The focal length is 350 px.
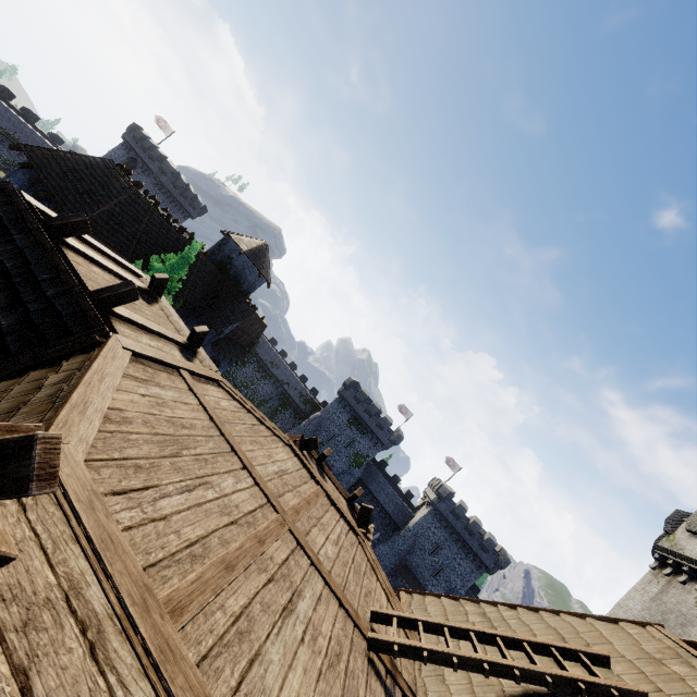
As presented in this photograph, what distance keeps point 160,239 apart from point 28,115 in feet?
134

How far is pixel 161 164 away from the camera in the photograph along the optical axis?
51250mm

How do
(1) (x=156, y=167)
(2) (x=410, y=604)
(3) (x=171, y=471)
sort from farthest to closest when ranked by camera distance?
(1) (x=156, y=167) > (2) (x=410, y=604) > (3) (x=171, y=471)

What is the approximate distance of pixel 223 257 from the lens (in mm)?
30656

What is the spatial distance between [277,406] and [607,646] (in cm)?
5304

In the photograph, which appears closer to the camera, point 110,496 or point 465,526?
point 110,496

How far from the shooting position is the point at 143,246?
70.9 ft

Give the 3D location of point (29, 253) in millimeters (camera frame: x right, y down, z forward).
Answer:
(-4092, -1224, 4477)

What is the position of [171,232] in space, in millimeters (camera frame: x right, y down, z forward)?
(-11965, -7842, 23562)

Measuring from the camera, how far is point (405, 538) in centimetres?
4600

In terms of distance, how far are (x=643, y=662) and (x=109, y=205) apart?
24.9 meters

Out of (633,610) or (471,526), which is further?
(471,526)

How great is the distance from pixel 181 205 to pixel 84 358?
211 ft

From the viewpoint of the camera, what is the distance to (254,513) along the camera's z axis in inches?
167

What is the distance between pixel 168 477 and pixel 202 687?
173cm

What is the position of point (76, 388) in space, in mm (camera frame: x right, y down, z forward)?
(-2331, 341, 2990)

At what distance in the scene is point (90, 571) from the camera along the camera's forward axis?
2008 millimetres

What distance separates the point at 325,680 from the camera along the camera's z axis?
10.2 ft

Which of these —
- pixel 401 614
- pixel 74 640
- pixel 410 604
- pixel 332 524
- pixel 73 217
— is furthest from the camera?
pixel 410 604

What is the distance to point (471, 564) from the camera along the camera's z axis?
147 ft

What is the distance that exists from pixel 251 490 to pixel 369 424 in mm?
46589

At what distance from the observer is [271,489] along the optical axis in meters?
5.25
